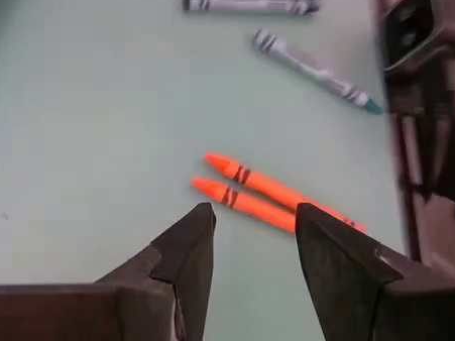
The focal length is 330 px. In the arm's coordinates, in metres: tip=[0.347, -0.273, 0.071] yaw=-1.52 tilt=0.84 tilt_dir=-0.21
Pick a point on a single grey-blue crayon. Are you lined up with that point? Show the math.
Single grey-blue crayon: pixel (313, 73)
Where the gripper would land if lowered vertically: (218, 248)
Offset right in the image ≈ 0.055 m
Offset up in the image ≈ 0.106 m
Image right, in the arm's axes = (cos(yaw), sin(yaw)) = (cos(-1.52), sin(-1.52)) = (0.051, -0.999)
Image up, in the arm's axes = (-sin(yaw), cos(yaw)) = (0.999, 0.051)
Move = offset right * image right + offset up * image up = 0.055 * (0.051, -0.999) + 0.106 * (0.999, 0.051) = (0.109, -0.050) m
New position = tip + move = (0.347, -0.273) + (0.109, -0.050) = (0.456, -0.323) m
Distance to move = sqrt(0.109^2 + (-0.050)^2) = 0.120 m
Lined up (within 0.02 m)? 0.120 >= 0.02, so no
